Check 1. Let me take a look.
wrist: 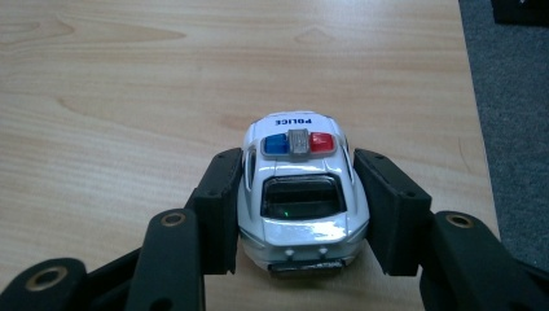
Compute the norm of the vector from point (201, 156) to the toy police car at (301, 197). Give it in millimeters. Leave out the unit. 66
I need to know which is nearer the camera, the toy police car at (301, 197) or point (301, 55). toy police car at (301, 197)
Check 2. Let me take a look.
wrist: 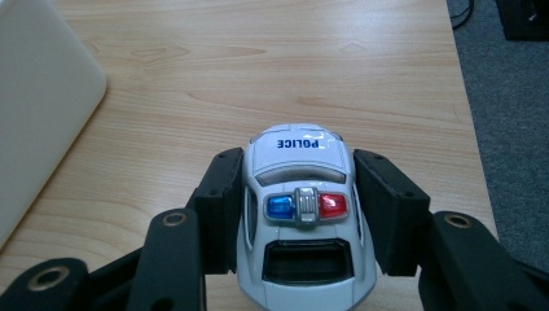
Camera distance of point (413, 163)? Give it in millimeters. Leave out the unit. 174
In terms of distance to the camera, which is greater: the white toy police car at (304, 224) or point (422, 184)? point (422, 184)
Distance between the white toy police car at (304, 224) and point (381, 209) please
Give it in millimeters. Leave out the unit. 21
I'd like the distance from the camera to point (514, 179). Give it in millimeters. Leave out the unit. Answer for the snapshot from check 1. 734
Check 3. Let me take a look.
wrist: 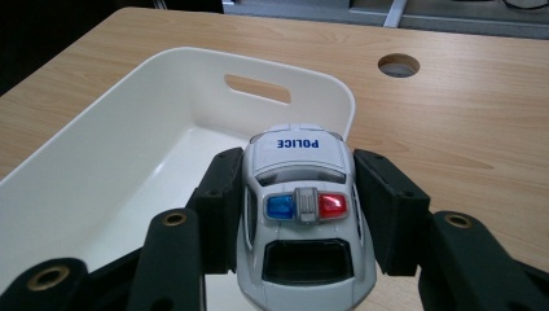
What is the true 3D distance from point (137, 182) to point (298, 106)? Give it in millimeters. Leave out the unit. 178
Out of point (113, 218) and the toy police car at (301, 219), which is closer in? toy police car at (301, 219)
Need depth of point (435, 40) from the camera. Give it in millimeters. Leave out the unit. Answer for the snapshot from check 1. 146
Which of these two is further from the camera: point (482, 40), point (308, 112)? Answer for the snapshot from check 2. point (482, 40)
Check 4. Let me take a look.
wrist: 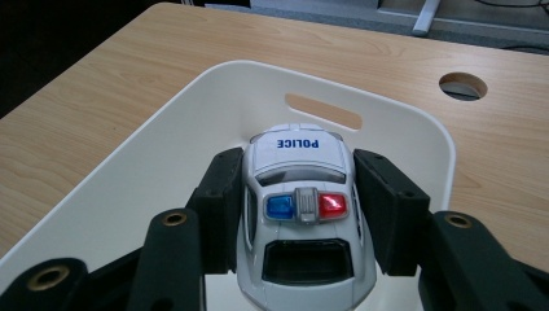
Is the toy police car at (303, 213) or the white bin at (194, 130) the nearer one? toy police car
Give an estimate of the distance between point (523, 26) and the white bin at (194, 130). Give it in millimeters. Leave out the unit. 1762
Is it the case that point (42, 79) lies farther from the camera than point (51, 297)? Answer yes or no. Yes
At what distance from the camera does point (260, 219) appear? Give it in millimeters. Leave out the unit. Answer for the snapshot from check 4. 77
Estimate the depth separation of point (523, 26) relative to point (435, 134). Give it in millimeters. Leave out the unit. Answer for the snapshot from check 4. 1153
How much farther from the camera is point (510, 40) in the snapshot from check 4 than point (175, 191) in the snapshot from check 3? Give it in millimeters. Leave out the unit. 1070
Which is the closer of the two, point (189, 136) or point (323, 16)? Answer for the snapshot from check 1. point (189, 136)
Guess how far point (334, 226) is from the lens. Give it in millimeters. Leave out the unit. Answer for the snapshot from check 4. 76
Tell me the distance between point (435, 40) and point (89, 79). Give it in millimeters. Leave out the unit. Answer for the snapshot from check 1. 185
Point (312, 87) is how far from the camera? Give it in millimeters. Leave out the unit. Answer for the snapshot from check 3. 227
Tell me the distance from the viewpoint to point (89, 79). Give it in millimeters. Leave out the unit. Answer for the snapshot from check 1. 152
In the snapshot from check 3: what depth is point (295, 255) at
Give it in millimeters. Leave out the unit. 78
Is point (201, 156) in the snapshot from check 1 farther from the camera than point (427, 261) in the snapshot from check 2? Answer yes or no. Yes
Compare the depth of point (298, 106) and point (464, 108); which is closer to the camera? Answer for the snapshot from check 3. point (298, 106)
